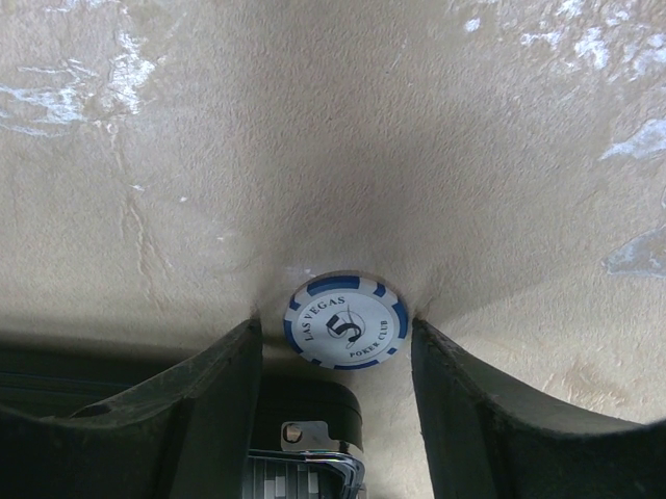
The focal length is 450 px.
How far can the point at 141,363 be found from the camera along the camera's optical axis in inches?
6.33

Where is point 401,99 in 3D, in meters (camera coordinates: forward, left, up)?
(0.107, -0.016, 0.035)

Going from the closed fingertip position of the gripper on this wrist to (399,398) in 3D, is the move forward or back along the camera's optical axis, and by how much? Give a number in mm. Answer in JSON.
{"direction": "forward", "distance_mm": 23}

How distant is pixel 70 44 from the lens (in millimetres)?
101

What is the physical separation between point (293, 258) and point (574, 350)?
103mm

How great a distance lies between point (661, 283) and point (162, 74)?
0.153 m

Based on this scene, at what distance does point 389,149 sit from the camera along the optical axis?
114 millimetres

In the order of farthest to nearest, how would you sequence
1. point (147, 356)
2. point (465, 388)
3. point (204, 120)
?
point (147, 356), point (204, 120), point (465, 388)

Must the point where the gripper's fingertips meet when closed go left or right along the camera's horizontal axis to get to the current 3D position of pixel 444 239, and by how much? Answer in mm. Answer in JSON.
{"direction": "right", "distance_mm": 31}

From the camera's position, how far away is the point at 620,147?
0.112 metres

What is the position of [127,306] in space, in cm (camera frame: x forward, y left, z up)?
(14.7, 6.6, -1.8)

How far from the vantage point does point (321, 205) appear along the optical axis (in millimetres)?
124

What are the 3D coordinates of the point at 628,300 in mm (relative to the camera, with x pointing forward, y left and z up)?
(141, -94, -16)

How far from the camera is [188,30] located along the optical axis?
0.099 m

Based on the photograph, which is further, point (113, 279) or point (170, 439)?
point (113, 279)

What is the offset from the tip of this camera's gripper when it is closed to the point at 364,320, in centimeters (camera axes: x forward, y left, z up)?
(-0.6, -0.9, 0.6)

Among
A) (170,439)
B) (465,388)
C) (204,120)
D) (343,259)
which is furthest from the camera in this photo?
(343,259)

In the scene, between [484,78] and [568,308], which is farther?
[568,308]

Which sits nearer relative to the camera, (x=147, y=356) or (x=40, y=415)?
(x=40, y=415)

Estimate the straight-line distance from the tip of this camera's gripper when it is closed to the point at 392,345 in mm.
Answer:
19

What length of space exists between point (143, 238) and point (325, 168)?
0.057 meters

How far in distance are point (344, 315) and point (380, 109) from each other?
6.4 centimetres

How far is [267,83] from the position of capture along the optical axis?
105mm

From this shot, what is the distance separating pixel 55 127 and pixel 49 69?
0.014 metres

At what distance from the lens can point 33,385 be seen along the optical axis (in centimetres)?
14.0

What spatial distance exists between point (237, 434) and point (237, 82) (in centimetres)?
8.5

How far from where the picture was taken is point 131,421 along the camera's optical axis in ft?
0.209
